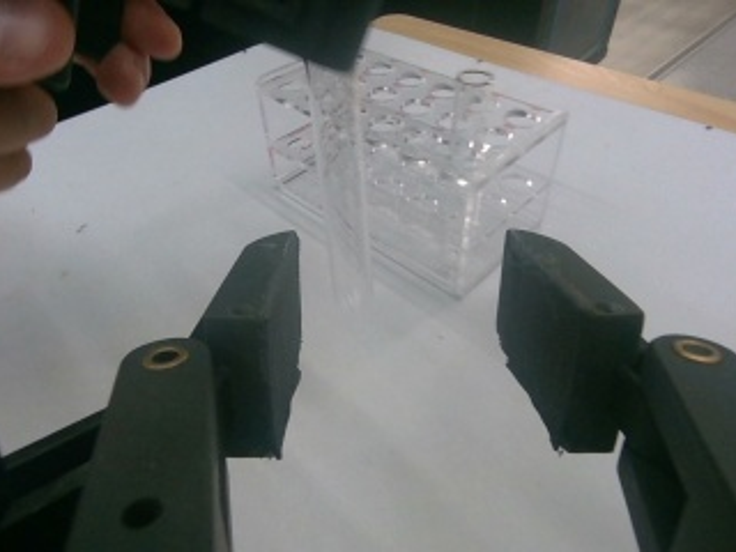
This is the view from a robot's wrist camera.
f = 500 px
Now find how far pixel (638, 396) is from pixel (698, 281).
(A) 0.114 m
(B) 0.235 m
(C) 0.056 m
B
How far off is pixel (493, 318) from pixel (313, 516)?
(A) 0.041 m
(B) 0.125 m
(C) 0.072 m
B
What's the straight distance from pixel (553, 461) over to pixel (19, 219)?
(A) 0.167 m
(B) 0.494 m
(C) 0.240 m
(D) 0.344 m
D
